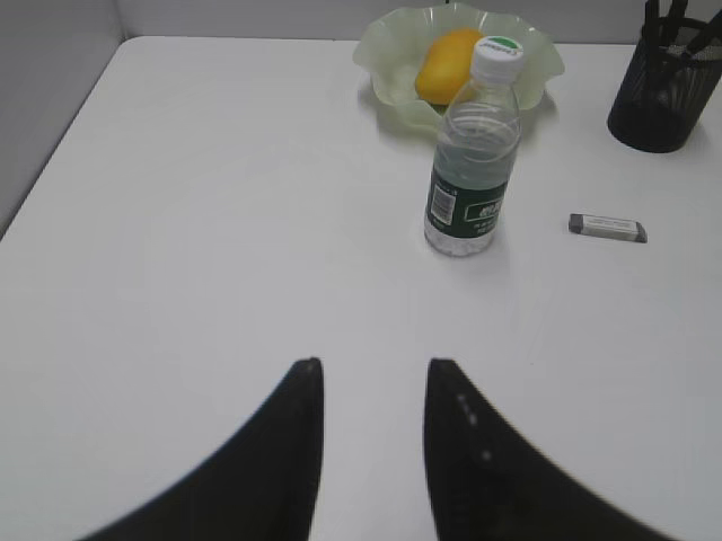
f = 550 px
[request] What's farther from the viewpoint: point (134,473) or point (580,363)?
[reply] point (580,363)
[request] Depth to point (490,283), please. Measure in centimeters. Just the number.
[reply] 44.0
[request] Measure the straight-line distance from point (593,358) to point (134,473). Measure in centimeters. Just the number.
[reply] 31.3
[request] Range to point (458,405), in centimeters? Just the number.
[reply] 9.5
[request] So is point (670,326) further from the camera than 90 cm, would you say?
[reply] no
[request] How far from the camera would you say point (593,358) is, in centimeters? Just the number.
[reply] 39.6
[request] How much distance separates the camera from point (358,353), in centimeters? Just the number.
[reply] 39.7
